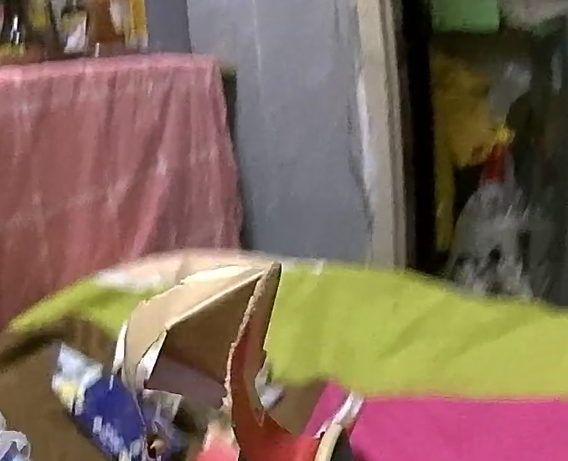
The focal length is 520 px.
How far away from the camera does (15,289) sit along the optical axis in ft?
1.47

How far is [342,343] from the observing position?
35.5 cm

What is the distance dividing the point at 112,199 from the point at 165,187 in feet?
0.32

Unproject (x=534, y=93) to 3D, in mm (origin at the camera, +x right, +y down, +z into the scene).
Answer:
(741, -436, 1385)

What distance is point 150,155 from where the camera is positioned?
0.62 metres

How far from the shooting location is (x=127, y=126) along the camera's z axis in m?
0.58

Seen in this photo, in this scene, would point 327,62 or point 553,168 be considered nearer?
point 327,62

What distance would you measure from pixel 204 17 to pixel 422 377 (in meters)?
0.74

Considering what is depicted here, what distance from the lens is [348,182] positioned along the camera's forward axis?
2.735ft

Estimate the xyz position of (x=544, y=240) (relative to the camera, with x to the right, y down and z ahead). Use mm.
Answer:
(721, 8, 1306)

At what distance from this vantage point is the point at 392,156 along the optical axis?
2.664 feet

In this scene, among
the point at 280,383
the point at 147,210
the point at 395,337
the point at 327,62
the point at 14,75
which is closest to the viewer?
the point at 280,383

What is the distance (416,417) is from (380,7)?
0.67 m

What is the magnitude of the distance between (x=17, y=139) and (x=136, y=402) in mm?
296

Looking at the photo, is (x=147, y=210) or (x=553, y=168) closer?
(x=147, y=210)

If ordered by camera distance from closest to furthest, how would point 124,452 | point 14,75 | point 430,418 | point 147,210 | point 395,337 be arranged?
point 124,452 < point 430,418 < point 395,337 < point 14,75 < point 147,210

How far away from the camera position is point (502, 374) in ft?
0.91

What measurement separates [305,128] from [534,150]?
0.99m

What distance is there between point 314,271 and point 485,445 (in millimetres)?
284

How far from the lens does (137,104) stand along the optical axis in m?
0.60

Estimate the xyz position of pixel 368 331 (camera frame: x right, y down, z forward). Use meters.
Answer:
(0.061, 0.073, 0.366)

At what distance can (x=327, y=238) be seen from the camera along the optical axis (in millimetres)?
872

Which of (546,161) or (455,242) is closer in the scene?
(546,161)
